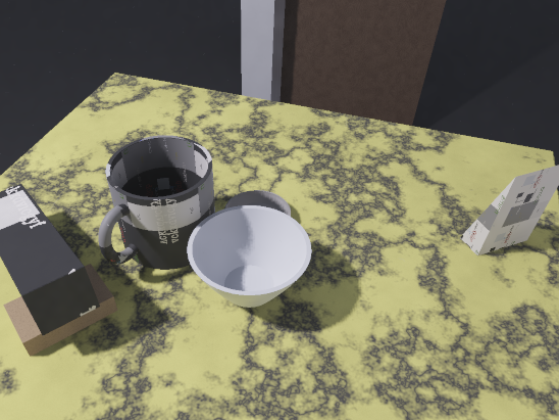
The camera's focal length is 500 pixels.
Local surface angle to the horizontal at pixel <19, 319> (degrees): 0
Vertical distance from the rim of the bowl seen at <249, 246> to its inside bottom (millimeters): 46
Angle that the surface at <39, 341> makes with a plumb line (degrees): 1
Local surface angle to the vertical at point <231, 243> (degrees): 29
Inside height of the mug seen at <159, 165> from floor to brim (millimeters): 74
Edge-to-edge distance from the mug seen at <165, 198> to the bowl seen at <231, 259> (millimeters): 4
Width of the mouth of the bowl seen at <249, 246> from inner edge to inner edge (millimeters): 90
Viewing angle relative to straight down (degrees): 48
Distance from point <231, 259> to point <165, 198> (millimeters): 85
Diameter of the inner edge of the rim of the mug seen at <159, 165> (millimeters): 81
